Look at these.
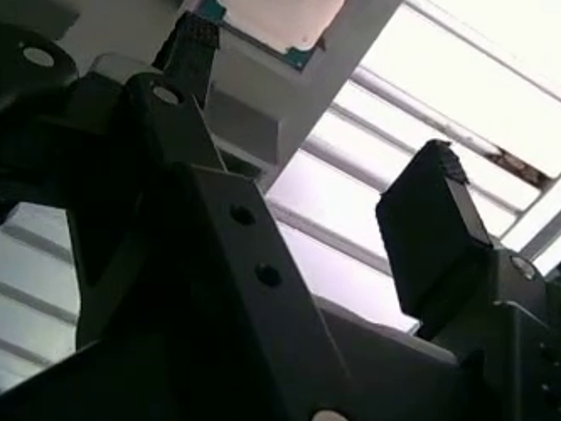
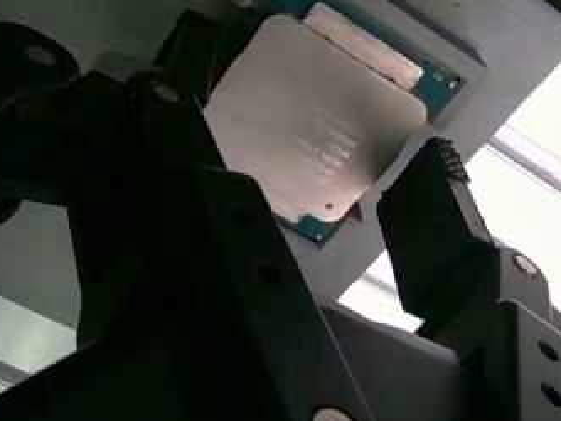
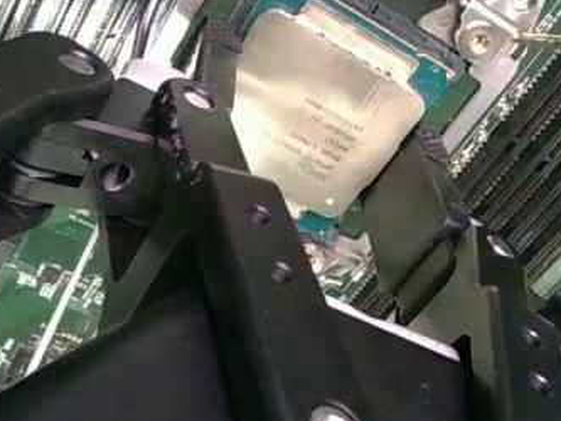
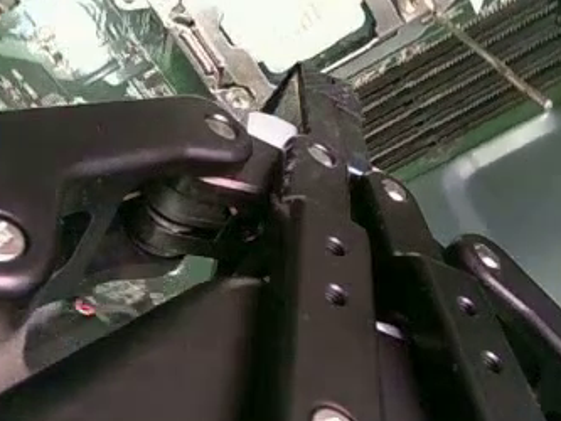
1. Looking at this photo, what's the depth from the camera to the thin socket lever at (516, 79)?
About 249 mm from the camera.
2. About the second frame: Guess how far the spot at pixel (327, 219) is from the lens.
Estimated at 162 mm.
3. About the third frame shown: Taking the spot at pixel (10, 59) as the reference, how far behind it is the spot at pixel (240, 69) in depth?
My estimate is 45 mm.
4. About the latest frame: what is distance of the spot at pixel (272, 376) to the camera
Approximately 73 mm.
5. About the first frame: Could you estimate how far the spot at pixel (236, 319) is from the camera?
Roughly 73 mm.
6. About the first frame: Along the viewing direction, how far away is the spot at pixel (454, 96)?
About 285 mm.
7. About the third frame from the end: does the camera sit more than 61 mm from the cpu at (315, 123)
Yes
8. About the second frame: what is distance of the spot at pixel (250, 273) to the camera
The camera is 79 mm from the spot at pixel (250, 273).
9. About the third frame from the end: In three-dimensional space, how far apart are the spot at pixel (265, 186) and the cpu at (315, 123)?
My estimate is 19 mm.
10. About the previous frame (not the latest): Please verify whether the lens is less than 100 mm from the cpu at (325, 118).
No
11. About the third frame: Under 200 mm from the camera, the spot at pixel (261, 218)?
Yes
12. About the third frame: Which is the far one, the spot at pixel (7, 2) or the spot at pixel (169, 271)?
The spot at pixel (7, 2), I'd say.
